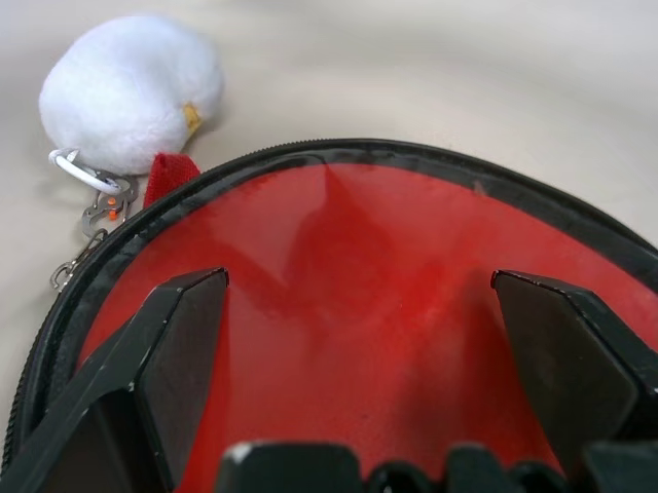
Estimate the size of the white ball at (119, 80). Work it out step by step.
Real size ≈ 5.5 cm
Edges: (76, 40), (184, 142)
Apparent size = √((184 − 76)² + (142 − 40)²) = 149 px
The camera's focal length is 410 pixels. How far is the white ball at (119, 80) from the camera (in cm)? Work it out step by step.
Distance from the camera = focal length × real size ÷ apparent size = 410 × 5.5 ÷ 149 = 15.1 cm
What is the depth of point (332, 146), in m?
0.142
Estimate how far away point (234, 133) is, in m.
0.168
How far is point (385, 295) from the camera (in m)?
0.111
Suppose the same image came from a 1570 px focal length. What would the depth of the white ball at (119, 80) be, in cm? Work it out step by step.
Distance from the camera = focal length × real size ÷ apparent size = 1570 × 5.5 ÷ 149 = 58.0 cm
